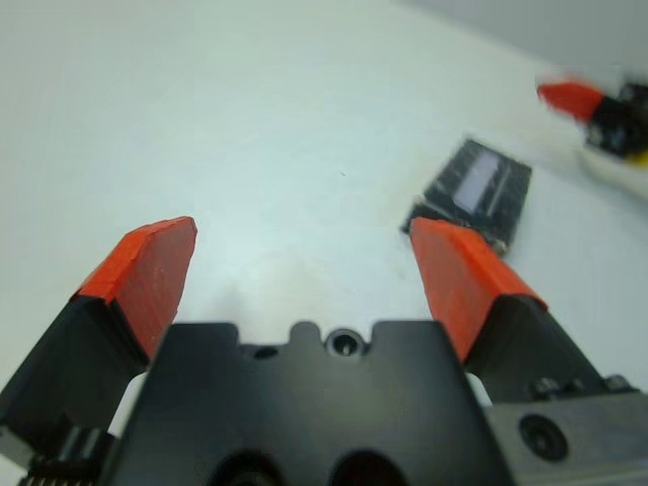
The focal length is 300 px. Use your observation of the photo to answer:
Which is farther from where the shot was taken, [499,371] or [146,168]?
[146,168]

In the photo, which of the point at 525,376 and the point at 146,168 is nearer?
the point at 525,376

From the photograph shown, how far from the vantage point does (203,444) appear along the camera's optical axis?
0.04 metres

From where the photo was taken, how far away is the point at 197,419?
0.148 ft

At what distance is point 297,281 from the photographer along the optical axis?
6.16 inches

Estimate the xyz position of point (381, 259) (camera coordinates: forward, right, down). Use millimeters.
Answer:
(176, 44, 2)

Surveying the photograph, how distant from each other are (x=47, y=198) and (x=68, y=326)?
13.6 cm

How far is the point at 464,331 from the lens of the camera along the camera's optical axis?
85 mm

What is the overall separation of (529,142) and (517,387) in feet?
1.17

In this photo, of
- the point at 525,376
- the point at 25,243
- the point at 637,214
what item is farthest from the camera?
the point at 637,214

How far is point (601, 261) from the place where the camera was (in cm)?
21.6

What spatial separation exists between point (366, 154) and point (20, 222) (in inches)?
8.83

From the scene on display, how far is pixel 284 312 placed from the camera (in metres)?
0.14

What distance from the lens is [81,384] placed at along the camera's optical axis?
0.07m

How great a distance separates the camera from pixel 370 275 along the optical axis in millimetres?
168

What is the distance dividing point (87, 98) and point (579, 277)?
0.37m

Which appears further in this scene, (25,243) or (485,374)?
(25,243)

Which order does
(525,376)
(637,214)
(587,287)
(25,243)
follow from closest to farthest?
(525,376)
(25,243)
(587,287)
(637,214)

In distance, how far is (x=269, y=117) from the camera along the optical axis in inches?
10.07

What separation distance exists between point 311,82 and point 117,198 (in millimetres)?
240

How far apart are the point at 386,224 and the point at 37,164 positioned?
0.21m

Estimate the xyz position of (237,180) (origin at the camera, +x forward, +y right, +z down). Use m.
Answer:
(0.199, -0.045, -0.049)

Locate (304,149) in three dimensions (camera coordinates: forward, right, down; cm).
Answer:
(23.5, -0.1, -8.2)
